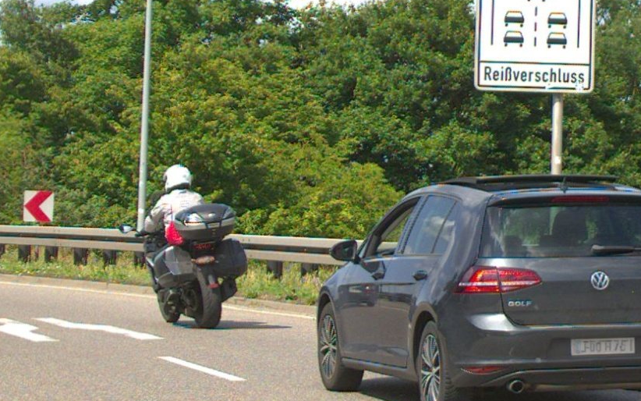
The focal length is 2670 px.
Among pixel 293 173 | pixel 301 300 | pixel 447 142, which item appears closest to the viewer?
pixel 301 300

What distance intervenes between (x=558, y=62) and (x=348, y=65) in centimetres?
4370

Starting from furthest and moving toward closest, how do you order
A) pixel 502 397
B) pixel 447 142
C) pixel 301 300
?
pixel 447 142, pixel 301 300, pixel 502 397

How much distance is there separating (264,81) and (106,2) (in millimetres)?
9923

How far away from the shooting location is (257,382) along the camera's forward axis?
63.8 feet

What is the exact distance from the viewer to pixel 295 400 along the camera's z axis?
1797 centimetres

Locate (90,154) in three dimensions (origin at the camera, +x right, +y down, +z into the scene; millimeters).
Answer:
(-5964, -1201, 69491)

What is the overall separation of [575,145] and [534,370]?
56.0 metres

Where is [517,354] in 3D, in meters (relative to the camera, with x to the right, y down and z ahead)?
(1.12, 0.87, 15.16)

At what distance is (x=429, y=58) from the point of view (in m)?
69.7

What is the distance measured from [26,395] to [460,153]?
49869 millimetres

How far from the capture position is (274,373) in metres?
20.3

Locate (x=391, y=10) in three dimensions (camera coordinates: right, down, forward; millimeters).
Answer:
(1938, -5150, 72989)

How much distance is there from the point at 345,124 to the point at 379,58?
319cm

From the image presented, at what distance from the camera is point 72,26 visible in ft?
234

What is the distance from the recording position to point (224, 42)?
6131 cm

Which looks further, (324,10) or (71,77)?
(324,10)

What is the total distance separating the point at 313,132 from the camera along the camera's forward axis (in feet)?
225

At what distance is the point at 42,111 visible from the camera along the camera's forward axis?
61522mm

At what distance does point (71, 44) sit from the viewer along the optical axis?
7163 centimetres

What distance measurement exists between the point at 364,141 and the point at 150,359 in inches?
1825

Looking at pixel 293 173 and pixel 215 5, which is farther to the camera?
pixel 215 5
